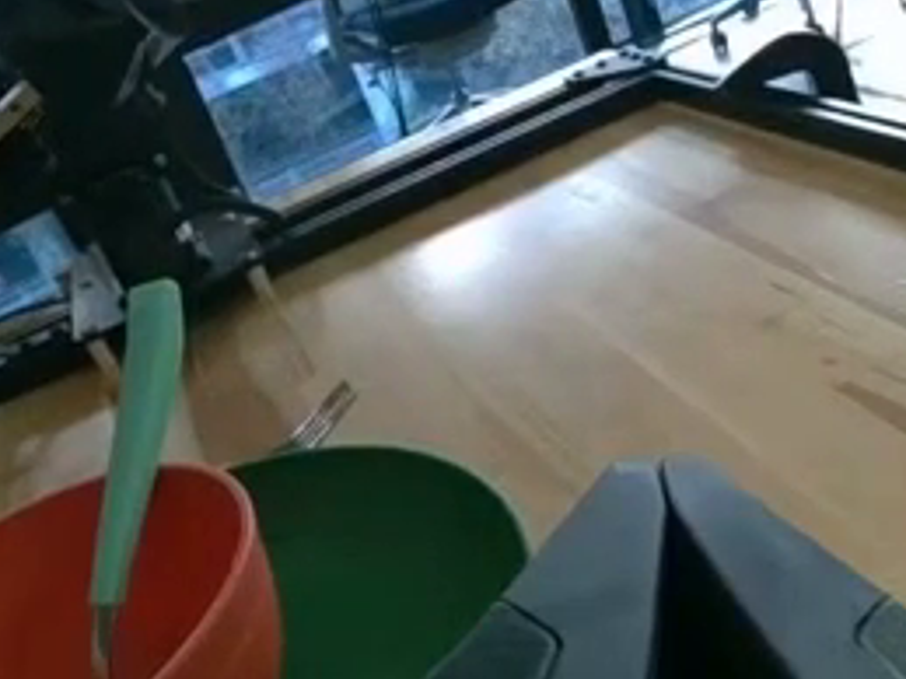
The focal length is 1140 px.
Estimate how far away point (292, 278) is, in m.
0.745
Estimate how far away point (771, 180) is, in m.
0.631
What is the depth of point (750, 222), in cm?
59.5
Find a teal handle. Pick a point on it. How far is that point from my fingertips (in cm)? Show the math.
Where the fingertips would meet: pixel (670, 507), depth ≈ 10.9 cm
Teal handle: pixel (155, 302), depth ≈ 38.6 cm
Ahead = object depth - fingertip depth = 38.6 - 10.9 = 27.7 cm
Right of the fingertips ≈ -14.8 cm
Down from the fingertips ≈ -2.2 cm
Distance = sqrt(ahead^2 + right^2 + down^2) = sqrt(27.7^2 + (-14.8)^2 + (-2.2)^2) = 31.5 cm
